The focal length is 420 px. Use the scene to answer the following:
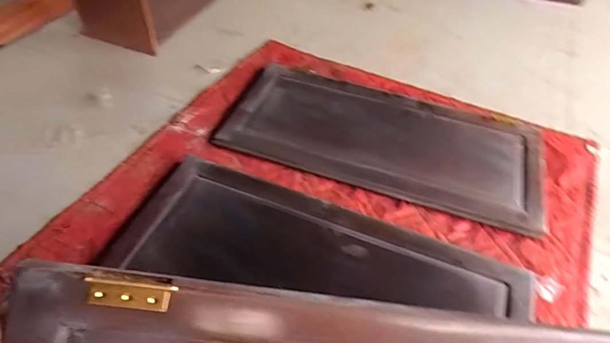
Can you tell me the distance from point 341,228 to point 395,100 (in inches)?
17.05

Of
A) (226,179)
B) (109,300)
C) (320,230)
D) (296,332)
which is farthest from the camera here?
(226,179)

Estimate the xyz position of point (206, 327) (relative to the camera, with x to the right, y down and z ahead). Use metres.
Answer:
(-0.085, 0.135, 0.360)

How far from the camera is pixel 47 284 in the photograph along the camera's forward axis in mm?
331

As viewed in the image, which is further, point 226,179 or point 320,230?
point 226,179

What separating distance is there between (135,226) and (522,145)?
34.00 inches

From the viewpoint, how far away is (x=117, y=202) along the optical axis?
0.83 m

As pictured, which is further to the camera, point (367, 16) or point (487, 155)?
point (367, 16)

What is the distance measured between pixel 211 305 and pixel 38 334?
0.13 m

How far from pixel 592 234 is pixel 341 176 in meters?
0.53

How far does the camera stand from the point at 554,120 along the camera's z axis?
1.17m

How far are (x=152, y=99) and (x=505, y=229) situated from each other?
921 mm

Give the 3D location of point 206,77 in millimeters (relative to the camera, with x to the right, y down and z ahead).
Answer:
(-278, -266, 1180)

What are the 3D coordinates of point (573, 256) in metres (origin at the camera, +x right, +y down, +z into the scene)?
(0.520, 0.165, 0.808)

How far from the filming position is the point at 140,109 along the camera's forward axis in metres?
1.14

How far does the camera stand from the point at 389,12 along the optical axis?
152.6 centimetres

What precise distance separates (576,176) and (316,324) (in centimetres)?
84.6

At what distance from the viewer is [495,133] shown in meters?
0.99

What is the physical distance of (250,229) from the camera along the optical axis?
0.78m

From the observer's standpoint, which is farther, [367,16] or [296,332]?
[367,16]

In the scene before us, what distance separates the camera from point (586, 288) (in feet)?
2.54

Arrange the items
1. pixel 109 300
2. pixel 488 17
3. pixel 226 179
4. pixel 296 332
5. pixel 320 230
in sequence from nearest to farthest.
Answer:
pixel 109 300 → pixel 296 332 → pixel 320 230 → pixel 226 179 → pixel 488 17

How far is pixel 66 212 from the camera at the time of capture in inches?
32.47
